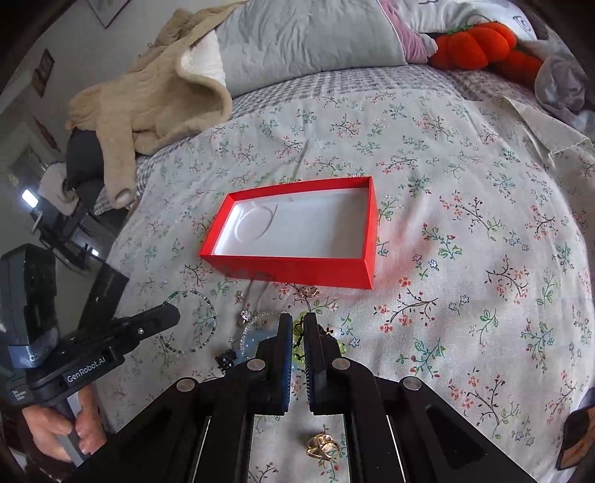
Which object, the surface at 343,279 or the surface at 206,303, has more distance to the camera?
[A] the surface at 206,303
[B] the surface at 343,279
[A]
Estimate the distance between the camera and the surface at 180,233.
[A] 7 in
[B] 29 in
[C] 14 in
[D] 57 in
[C]
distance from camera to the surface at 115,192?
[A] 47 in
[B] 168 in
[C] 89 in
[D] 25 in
[D]
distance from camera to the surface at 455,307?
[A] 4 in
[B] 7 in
[B]
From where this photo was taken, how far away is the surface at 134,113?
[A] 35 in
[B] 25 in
[B]
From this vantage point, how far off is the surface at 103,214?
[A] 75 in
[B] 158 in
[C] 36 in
[C]
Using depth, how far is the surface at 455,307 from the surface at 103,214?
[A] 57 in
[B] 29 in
[A]
